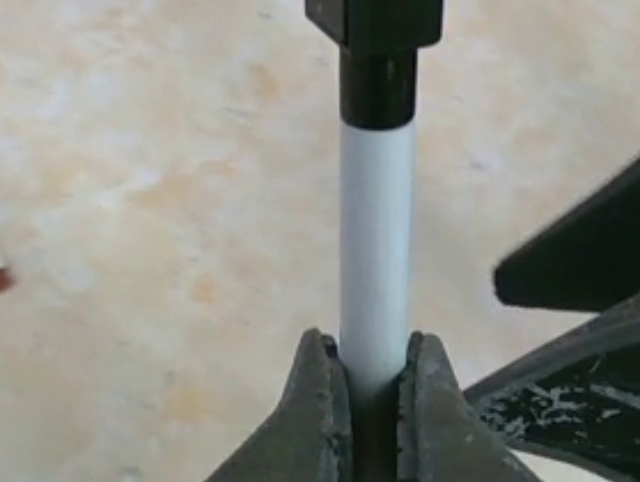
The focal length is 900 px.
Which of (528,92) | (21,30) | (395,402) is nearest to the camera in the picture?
(395,402)

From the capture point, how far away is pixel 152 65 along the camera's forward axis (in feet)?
1.396

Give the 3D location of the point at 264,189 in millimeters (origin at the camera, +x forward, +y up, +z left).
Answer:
(423, 24, 25)

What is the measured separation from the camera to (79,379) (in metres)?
0.367

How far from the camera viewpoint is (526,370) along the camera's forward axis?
0.631 feet

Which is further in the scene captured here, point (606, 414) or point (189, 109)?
point (189, 109)

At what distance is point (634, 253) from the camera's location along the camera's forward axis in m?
0.231

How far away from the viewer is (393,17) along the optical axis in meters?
0.091

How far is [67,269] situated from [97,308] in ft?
0.067

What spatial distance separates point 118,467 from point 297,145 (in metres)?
0.170

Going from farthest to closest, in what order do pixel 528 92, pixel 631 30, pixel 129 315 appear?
pixel 631 30, pixel 528 92, pixel 129 315

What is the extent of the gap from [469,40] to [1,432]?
31.3 centimetres

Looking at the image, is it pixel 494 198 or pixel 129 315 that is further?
pixel 494 198

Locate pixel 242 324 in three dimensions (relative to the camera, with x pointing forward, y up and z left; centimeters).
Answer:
(39.7, -3.7, 3.4)

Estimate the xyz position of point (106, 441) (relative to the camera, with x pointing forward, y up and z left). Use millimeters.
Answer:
(362, -80, 84)

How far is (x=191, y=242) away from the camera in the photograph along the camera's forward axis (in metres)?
0.403

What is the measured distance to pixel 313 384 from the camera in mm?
118

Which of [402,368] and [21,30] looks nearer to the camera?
[402,368]

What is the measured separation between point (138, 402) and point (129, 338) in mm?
27

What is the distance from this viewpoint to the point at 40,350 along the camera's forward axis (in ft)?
1.199

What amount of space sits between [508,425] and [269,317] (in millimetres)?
213

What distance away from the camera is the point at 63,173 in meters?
0.394

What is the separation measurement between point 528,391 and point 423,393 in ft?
0.285
